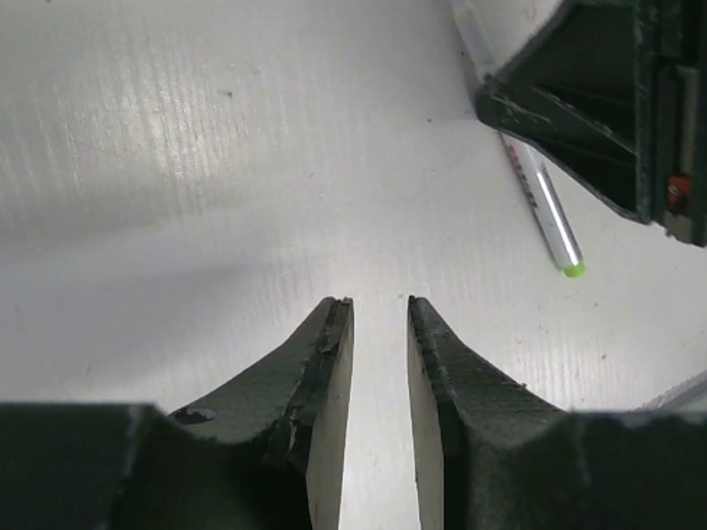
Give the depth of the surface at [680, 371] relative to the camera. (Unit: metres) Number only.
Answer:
0.307
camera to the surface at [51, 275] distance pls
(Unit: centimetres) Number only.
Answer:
15.4
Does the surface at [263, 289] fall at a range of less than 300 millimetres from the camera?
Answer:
Yes.
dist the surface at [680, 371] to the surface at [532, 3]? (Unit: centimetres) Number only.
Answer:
21.9
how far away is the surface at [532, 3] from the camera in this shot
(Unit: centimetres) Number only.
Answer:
20.9
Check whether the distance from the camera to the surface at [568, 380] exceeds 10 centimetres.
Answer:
Yes.
